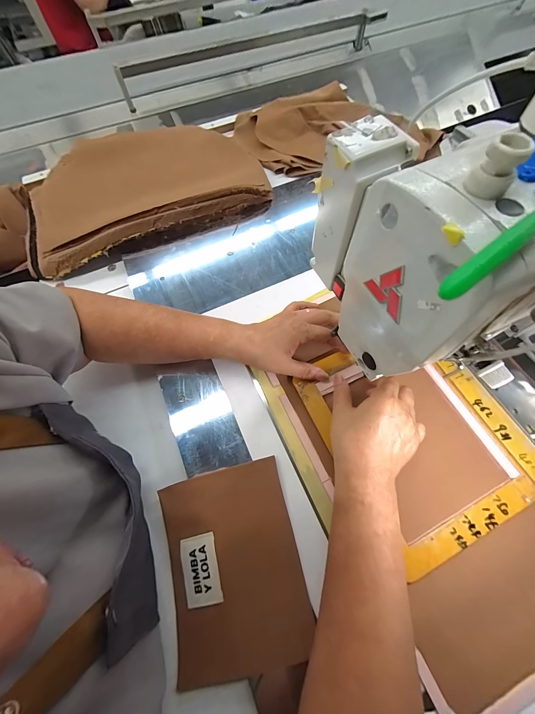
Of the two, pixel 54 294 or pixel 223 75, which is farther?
pixel 223 75

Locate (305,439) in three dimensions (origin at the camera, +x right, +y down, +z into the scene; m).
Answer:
(0.047, 0.100, 0.345)

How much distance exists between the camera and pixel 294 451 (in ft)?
1.109

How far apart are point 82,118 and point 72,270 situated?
24.17 inches

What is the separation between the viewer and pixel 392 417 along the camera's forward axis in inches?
10.84

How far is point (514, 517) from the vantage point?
0.295 m

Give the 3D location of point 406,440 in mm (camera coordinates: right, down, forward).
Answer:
(140, 83, 281)

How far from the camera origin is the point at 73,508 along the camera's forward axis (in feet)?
0.783

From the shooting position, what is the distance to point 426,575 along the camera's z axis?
0.923 feet

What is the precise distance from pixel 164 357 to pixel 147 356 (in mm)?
22

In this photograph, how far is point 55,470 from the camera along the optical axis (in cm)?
23.6

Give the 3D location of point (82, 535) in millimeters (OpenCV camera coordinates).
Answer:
(-164, 156, 255)

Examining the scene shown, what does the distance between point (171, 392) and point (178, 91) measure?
0.942 metres

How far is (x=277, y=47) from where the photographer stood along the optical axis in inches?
30.54

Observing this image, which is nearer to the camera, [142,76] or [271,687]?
[271,687]

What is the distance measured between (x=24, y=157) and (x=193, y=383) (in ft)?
2.727

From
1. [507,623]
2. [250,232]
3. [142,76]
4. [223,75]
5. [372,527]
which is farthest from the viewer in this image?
[223,75]

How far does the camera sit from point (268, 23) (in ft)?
3.215

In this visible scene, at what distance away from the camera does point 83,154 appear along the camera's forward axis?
1.742 ft

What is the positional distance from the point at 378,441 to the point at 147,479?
0.274 meters

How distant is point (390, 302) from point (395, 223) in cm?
4.8

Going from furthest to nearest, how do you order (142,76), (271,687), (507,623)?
(142,76), (271,687), (507,623)

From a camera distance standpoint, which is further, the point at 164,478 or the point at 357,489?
the point at 164,478
